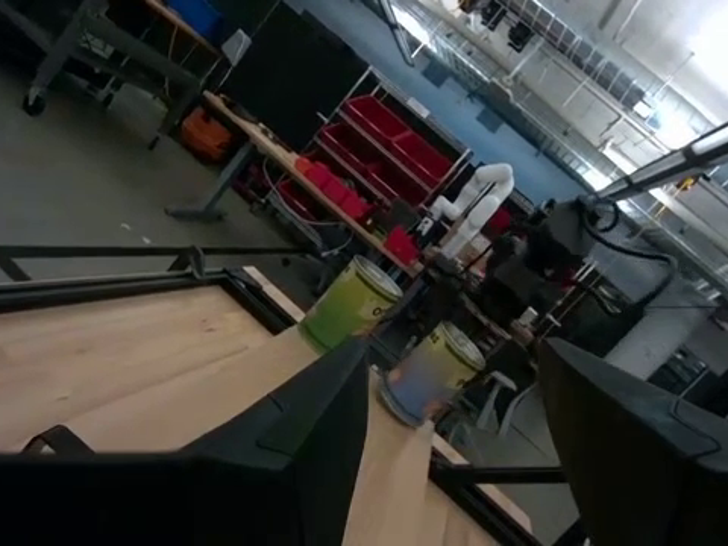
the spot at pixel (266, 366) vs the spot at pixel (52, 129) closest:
The spot at pixel (266, 366)
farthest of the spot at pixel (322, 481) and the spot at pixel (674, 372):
The spot at pixel (674, 372)
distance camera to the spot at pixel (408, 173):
4.15 m
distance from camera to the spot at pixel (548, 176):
4.70 m
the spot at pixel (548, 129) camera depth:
4.42 m
